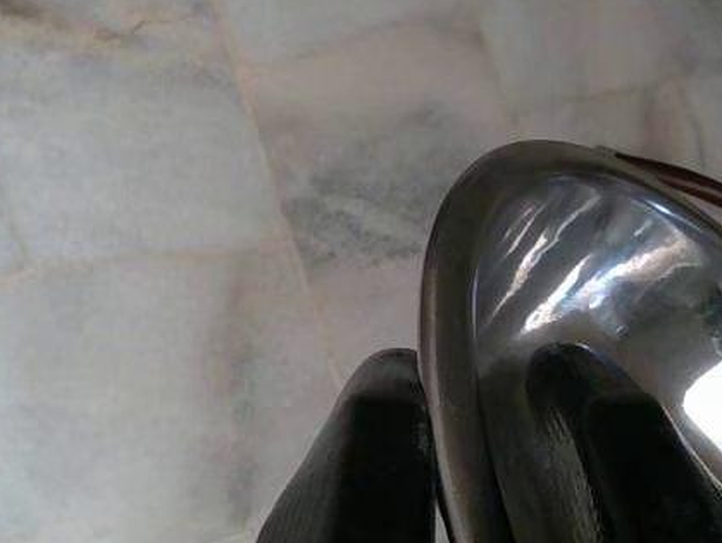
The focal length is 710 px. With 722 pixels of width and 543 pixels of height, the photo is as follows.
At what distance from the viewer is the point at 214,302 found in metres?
0.68

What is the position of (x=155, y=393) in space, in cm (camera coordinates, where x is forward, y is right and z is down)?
(65.6, -18.7, 11.3)

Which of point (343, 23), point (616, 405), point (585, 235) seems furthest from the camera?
point (343, 23)

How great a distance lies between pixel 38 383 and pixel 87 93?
0.27 m

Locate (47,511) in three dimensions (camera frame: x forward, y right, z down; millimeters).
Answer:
(630, -276, 212)

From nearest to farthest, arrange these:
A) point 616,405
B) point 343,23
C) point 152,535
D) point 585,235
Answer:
1. point 616,405
2. point 585,235
3. point 152,535
4. point 343,23

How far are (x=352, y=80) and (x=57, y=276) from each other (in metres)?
0.34

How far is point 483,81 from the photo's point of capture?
0.76 meters

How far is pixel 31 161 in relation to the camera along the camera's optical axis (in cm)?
67.6

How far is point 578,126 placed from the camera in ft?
2.55

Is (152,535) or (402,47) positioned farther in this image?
(402,47)

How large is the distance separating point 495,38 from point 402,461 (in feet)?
2.54

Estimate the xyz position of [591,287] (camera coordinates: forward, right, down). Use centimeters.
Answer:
(15.9, 5.4, 0.4)

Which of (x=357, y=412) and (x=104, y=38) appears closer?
(x=357, y=412)

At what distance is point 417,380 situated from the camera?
0.09m

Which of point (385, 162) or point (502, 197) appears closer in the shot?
point (502, 197)

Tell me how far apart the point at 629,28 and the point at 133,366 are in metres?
0.65

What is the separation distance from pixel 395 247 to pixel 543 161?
22.40 inches

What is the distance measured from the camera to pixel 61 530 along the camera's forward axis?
62.8 centimetres

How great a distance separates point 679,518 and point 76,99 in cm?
71.7

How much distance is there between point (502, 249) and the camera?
5.09 inches

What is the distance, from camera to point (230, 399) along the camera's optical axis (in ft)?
2.17

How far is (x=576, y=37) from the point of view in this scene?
2.612 ft
